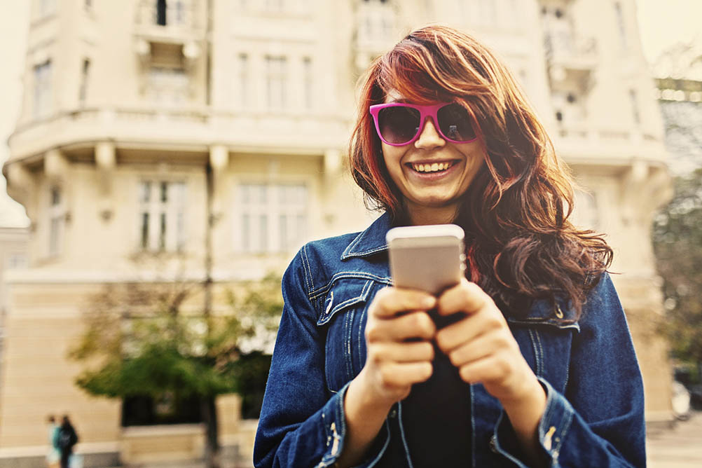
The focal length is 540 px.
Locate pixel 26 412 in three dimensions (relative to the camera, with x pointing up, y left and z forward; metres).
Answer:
(-3.55, 6.45, 10.78)

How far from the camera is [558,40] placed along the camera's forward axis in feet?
51.0

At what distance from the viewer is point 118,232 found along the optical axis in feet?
39.8

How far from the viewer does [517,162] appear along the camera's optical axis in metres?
1.04

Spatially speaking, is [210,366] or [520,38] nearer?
[210,366]

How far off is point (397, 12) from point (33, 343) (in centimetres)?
1160

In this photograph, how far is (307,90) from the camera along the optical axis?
525 inches

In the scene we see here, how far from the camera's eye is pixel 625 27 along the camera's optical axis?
16.0 meters

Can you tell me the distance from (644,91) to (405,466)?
17.4 metres

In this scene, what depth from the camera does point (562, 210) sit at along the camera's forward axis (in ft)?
3.50

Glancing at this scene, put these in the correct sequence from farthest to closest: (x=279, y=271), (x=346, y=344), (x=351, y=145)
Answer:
(x=279, y=271)
(x=351, y=145)
(x=346, y=344)

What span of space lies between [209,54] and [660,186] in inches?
482

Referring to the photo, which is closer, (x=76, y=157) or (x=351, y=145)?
(x=351, y=145)

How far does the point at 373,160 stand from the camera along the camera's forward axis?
3.72ft

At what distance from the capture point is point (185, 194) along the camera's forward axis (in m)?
12.7

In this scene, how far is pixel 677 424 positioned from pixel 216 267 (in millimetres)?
12767

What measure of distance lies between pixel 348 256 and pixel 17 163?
13634 mm

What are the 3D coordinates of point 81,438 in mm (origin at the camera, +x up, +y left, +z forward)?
(-4122, 5436, 10930)

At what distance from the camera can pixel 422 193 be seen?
3.38 ft

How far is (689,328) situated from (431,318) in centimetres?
1152

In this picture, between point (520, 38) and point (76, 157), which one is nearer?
point (76, 157)

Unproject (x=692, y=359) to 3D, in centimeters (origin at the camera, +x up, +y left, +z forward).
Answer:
(-259, -706, 1120)

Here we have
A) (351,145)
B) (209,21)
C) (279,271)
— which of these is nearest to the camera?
(351,145)
